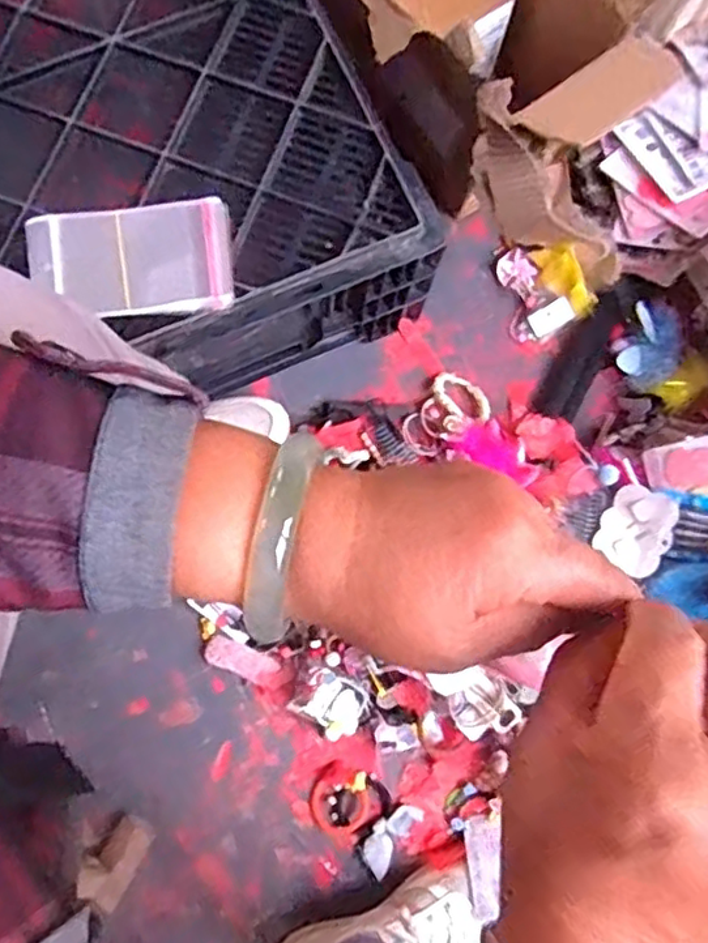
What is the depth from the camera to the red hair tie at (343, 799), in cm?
70.2
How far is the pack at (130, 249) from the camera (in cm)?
61.6
